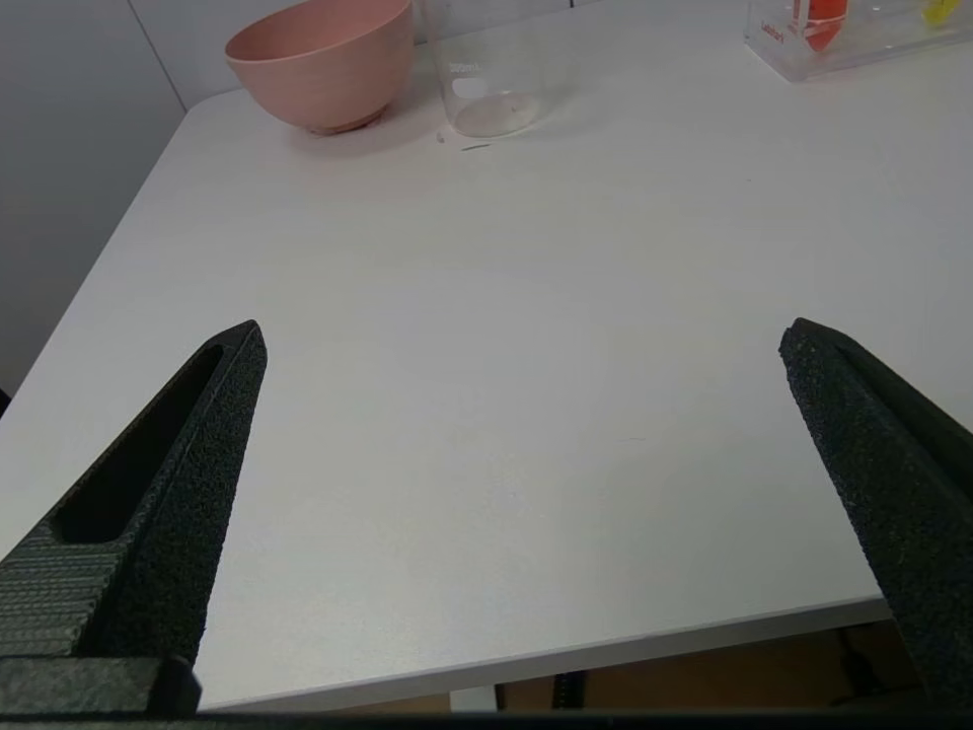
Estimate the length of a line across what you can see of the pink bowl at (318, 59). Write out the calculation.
True size ≈ 12.9 cm
Opposite edges: (231, 66), (409, 66)
Apparent size = 409 − 231 = 178 px
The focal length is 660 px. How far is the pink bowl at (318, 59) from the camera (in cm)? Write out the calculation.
Depth = focal length × true size ÷ apparent size = 660 × 12.9 ÷ 178 = 47.8 cm
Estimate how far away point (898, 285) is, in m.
0.287
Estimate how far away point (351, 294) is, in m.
0.365
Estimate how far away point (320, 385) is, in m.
0.321
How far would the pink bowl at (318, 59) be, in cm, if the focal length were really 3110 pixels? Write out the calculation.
Depth = focal length × true size ÷ apparent size = 3110 × 12.9 ÷ 178 = 225.4 cm
